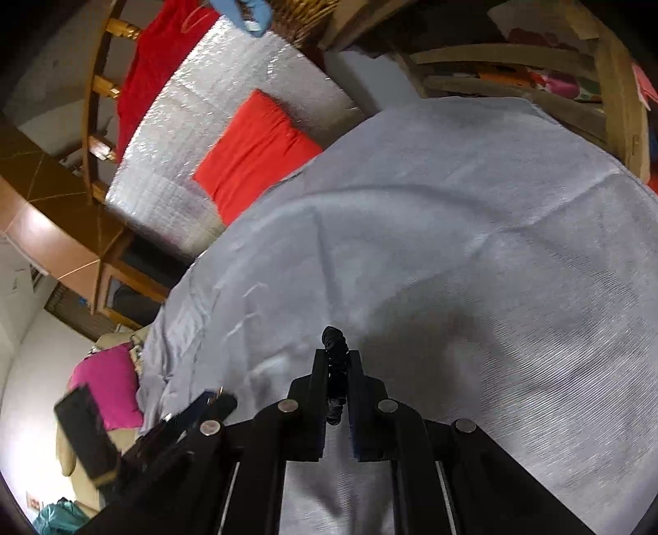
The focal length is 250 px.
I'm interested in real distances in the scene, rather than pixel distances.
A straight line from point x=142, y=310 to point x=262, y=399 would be 114 centimeters long.
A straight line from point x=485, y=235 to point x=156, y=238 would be 125 centimeters long.
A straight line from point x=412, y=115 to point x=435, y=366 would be 41 centimeters long.
